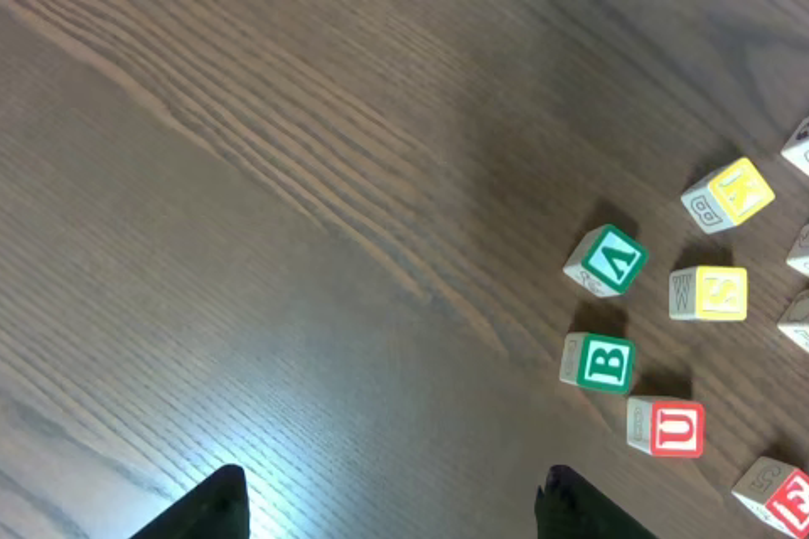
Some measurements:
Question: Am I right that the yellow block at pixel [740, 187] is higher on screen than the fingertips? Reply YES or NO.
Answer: YES

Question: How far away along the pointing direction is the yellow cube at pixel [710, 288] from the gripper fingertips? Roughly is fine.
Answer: 21 cm

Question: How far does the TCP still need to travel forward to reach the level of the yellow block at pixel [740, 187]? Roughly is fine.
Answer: 24 cm

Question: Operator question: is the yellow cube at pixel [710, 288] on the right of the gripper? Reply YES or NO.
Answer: YES

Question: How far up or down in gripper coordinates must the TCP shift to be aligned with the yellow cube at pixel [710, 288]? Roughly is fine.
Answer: 6 cm down

